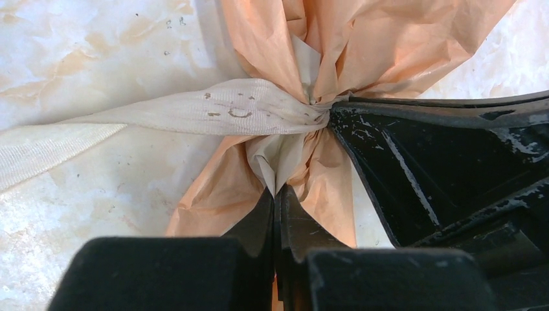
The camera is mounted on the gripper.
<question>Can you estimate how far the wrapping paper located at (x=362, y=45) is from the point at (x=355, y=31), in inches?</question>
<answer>roughly 0.3 in</answer>
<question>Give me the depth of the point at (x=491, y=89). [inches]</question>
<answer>It's 9.5 in away.</answer>
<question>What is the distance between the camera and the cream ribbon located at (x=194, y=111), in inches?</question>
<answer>Looks like 5.3 in.</answer>
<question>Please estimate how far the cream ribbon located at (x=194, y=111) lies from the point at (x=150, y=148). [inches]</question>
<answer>Roughly 1.4 in.</answer>
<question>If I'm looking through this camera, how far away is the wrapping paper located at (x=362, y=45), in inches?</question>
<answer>The camera is 5.4 in from the wrapping paper located at (x=362, y=45).</answer>
